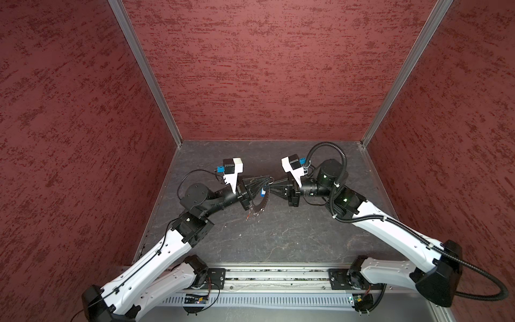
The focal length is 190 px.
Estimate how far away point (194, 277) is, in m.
0.628
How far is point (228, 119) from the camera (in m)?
1.141
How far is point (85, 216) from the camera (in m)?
0.611
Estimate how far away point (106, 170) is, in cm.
69.6
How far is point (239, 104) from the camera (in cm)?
105.6
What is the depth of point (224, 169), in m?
0.482
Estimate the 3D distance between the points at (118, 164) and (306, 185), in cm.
71.4
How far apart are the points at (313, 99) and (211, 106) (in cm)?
55.5
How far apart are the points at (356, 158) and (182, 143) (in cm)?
108.7
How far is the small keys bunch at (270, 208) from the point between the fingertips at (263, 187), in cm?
39.9
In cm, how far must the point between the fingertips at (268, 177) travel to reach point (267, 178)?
0.7
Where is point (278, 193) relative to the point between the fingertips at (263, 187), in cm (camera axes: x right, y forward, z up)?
4.4, 0.0, -1.9
